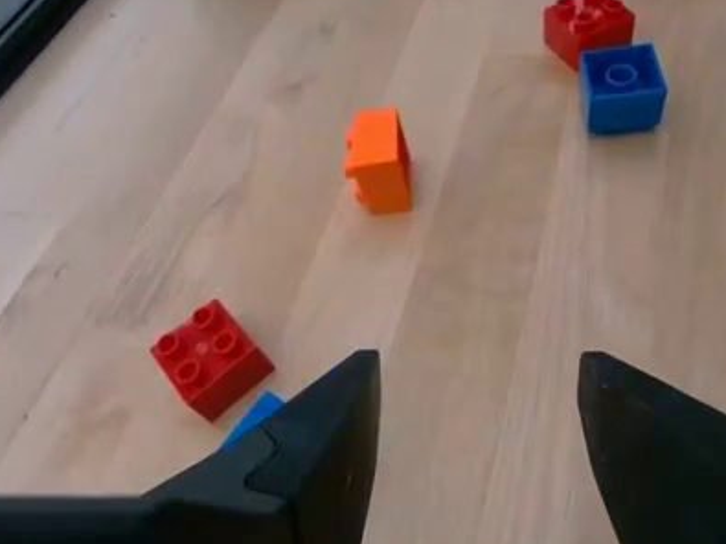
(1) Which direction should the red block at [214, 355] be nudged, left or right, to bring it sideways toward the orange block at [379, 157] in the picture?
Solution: right
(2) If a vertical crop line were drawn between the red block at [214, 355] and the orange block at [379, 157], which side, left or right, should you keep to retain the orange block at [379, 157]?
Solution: right
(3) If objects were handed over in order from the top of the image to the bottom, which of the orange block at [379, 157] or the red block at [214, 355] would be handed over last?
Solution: the red block
